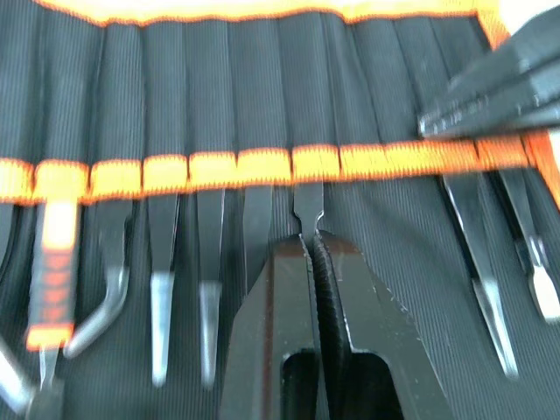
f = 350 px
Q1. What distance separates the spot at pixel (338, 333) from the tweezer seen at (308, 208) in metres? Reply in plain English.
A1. Measured in 3D, the distance from the spot at pixel (338, 333) to the tweezer seen at (308, 208) is 0.048 m.

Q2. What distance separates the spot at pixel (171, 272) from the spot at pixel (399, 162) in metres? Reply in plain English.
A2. Measured in 3D, the distance from the spot at pixel (171, 272) to the spot at pixel (399, 162) is 0.077 m.

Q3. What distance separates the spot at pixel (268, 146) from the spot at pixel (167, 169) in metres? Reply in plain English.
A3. Measured in 3D, the distance from the spot at pixel (268, 146) to the spot at pixel (167, 169) is 0.031 m.

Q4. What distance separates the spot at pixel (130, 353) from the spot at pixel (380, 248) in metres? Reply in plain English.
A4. Measured in 3D, the distance from the spot at pixel (130, 353) to the spot at pixel (380, 248) is 0.075 m.

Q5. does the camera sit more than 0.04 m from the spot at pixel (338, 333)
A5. Yes

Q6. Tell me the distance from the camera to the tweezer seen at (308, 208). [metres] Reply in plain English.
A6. The estimated depth of the tweezer seen at (308, 208) from the camera is 0.104 m.

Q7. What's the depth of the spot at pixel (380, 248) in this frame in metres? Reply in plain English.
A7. From the viewpoint of this photo, the spot at pixel (380, 248) is 0.104 m away.

